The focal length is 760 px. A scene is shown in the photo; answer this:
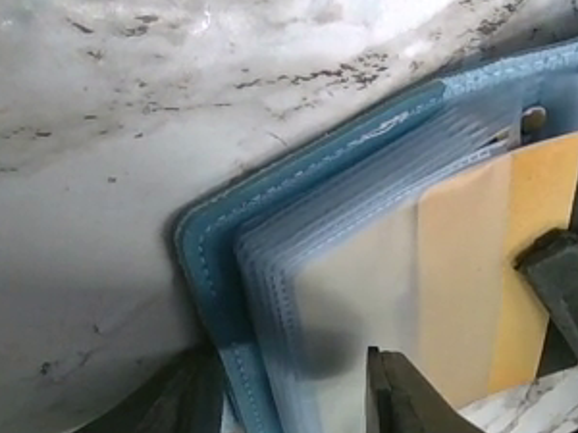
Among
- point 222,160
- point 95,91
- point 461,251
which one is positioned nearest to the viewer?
point 95,91

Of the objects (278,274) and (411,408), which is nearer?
(411,408)

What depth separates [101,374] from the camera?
136 millimetres

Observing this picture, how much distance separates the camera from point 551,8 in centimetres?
15.6

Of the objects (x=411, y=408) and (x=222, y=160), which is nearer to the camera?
(x=411, y=408)

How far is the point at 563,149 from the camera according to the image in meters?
0.146

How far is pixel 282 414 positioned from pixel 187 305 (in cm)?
3.6

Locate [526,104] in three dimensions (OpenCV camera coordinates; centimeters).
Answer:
(4.8, -2.2, 15.1)

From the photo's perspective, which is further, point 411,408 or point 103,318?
point 103,318

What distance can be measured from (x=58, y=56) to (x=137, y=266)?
0.131 ft

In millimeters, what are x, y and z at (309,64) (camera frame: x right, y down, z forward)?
(3, -25, 125)

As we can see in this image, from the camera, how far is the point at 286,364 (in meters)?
0.142

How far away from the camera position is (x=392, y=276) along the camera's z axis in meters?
0.144

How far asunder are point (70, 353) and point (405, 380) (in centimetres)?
5.7

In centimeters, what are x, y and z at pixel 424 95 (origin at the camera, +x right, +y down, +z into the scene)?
(2.5, -2.2, 14.0)

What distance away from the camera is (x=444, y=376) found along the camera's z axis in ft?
0.582

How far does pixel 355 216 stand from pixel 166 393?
0.142 feet

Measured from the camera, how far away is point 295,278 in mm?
127

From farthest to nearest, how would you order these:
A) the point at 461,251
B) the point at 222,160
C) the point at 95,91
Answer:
the point at 461,251 > the point at 222,160 > the point at 95,91

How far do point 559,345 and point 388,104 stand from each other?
9.0 centimetres

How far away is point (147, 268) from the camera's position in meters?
0.128

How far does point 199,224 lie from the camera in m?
0.126

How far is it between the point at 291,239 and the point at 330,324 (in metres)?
0.022
